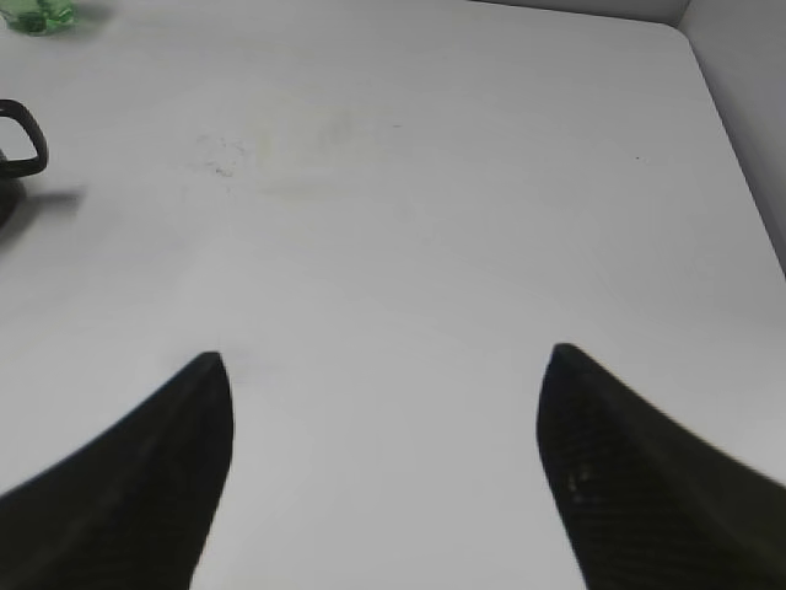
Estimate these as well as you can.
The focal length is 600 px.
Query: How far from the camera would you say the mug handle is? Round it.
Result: Approximately 0.38 metres.
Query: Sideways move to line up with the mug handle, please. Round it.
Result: 0.23 metres left.
